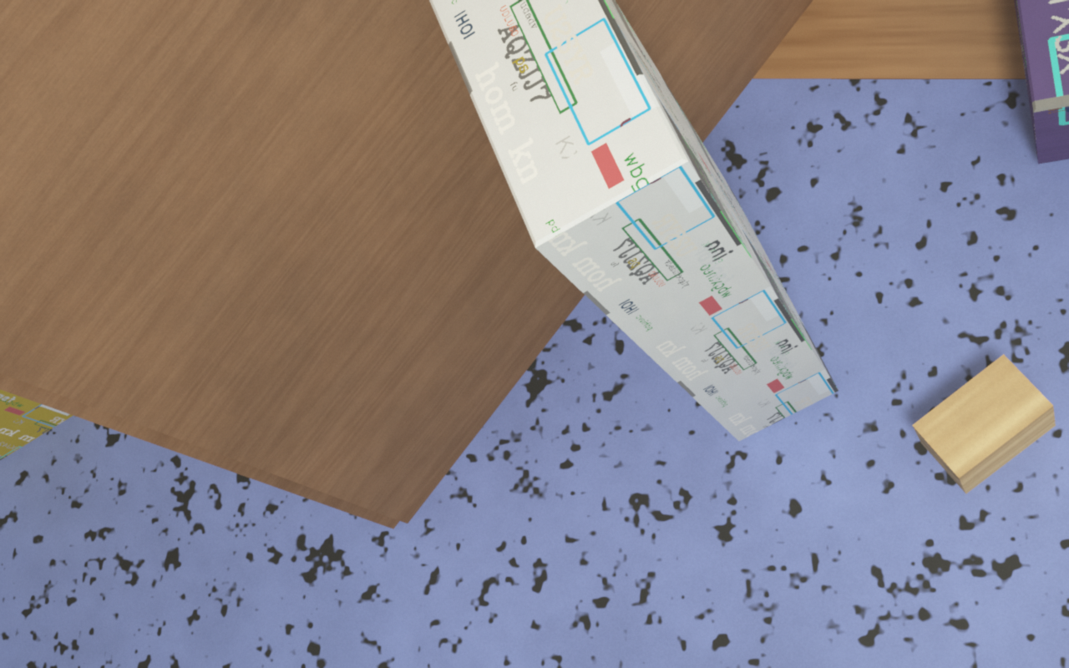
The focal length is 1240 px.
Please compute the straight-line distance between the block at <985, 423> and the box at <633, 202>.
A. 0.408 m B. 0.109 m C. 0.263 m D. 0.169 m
D

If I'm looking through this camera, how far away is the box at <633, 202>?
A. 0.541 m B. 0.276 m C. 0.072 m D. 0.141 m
B

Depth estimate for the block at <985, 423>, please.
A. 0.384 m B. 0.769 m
A

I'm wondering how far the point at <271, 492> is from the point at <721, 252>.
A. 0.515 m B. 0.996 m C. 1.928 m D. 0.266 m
D

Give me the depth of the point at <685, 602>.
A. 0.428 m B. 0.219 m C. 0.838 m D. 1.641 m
A

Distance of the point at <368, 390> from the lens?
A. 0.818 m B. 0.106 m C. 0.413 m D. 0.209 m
C

